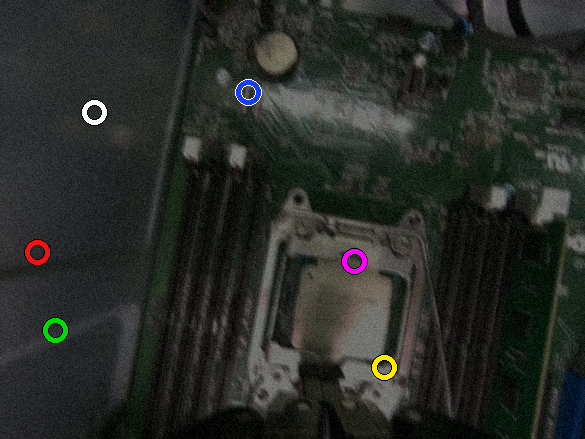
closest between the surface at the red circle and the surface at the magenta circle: surface at the red circle
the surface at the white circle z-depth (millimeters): 110
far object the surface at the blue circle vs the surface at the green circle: surface at the blue circle
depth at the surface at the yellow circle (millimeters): 163
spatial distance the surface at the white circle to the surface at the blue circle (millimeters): 82
